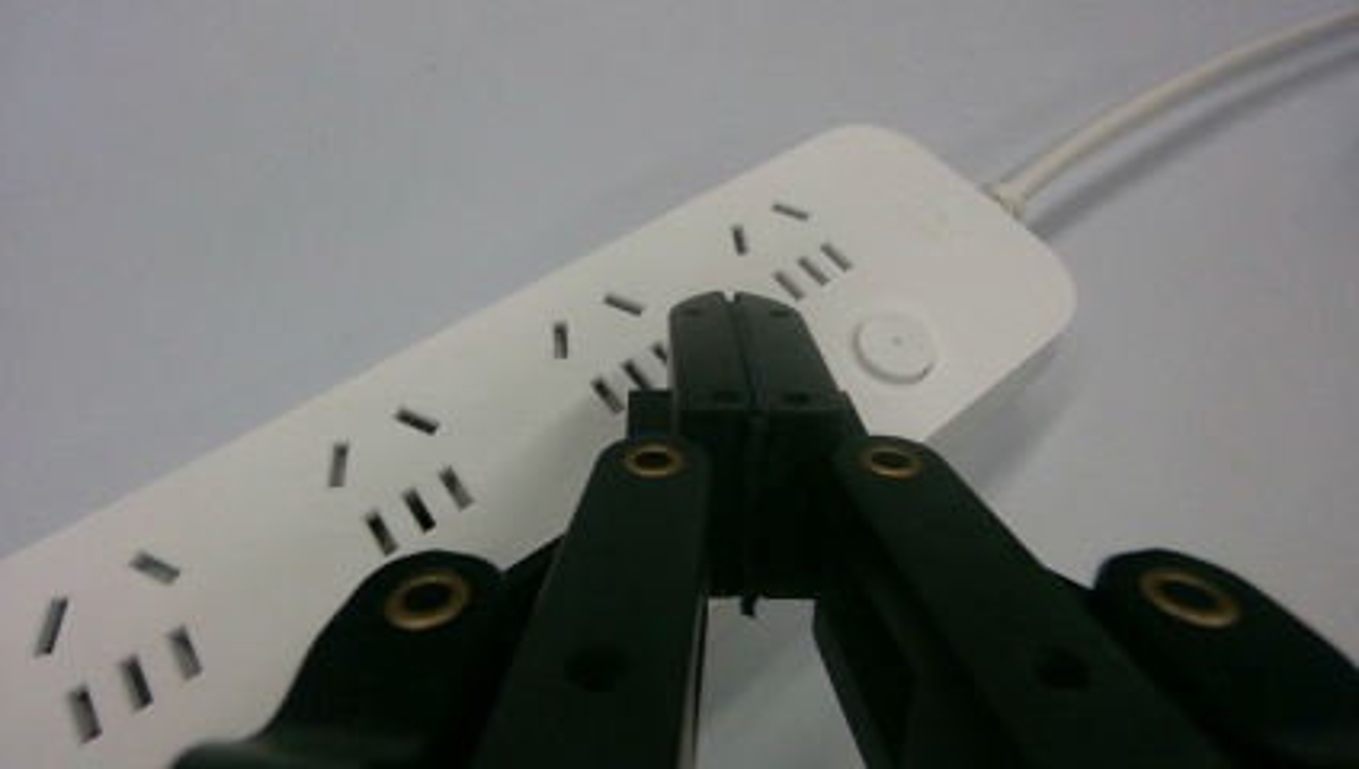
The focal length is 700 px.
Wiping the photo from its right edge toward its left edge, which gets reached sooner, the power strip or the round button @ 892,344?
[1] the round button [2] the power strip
1
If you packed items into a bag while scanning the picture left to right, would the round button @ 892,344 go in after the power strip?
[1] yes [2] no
1
